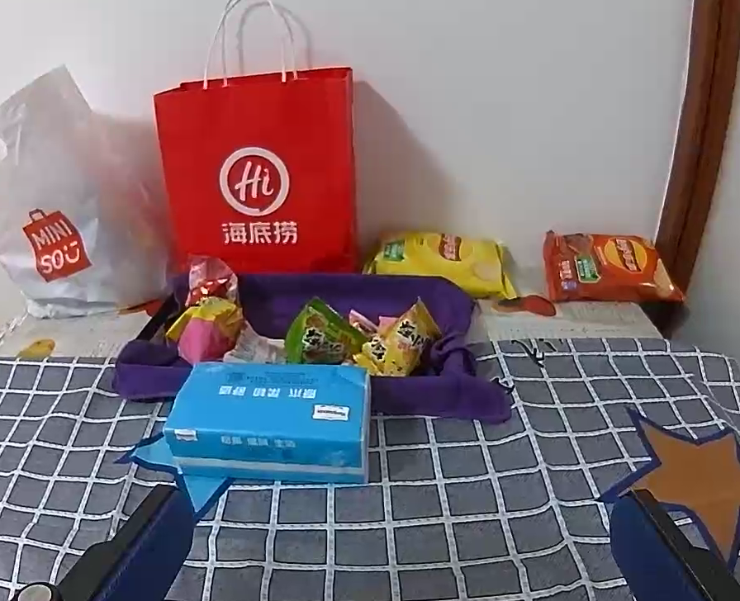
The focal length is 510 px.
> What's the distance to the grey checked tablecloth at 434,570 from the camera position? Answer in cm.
30.3 centimeters
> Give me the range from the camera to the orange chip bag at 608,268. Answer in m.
0.627 meters
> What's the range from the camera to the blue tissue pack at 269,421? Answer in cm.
35.9 centimeters
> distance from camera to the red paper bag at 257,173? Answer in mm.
562 millimeters
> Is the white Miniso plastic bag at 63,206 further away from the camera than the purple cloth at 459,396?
Yes
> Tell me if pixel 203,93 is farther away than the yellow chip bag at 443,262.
No
